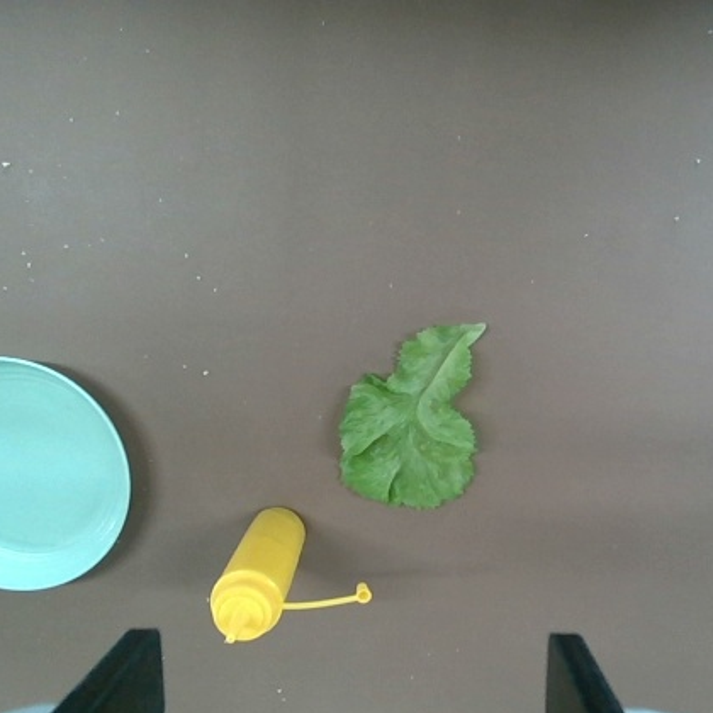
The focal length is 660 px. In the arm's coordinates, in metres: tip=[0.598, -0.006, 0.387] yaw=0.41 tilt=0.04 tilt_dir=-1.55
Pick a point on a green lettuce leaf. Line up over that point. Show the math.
Green lettuce leaf: pixel (411, 423)
Spot straight below the gripper: (394, 414)
Offset right in the picture: about 0.014 m
Offset up in the picture: about -0.008 m
Picture right, in the arm's axes = (cos(yaw), sin(yaw)) = (cos(0.41), sin(0.41)) = (0.917, 0.399)
Picture up, in the arm's axes = (-sin(yaw), cos(yaw)) = (-0.399, 0.917)
Move = offset right * picture right + offset up * picture up = 0.014 * (0.917, 0.399) + (-0.008) * (-0.399, 0.917) = (0.016, -0.002) m
Target = tip + move = (0.598, -0.006) + (0.016, -0.002) = (0.614, -0.008) m
Distance to move = sqrt(0.016^2 + (-0.002)^2) = 0.016 m
Lined up already (within 0.02 m)? 0.016 < 0.02, so yes
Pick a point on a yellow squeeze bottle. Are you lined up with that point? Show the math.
Yellow squeeze bottle: pixel (260, 574)
Spot straight below the gripper: (394, 414)
Offset right in the picture: about -0.088 m
Offset up in the picture: about -0.087 m
Picture right, in the arm's axes = (cos(yaw), sin(yaw)) = (cos(0.41), sin(0.41)) = (0.917, 0.399)
Picture up, in the arm's axes = (-sin(yaw), cos(yaw)) = (-0.399, 0.917)
Move = offset right * picture right + offset up * picture up = -0.088 * (0.917, 0.399) + (-0.087) * (-0.399, 0.917) = (-0.046, -0.115) m
Target = tip + move = (0.598, -0.006) + (-0.046, -0.115) = (0.552, -0.121) m
Distance to move = sqrt((-0.046)^2 + (-0.115)^2) = 0.124 m
Lined up (within 0.02 m)? 0.124 >= 0.02, so no
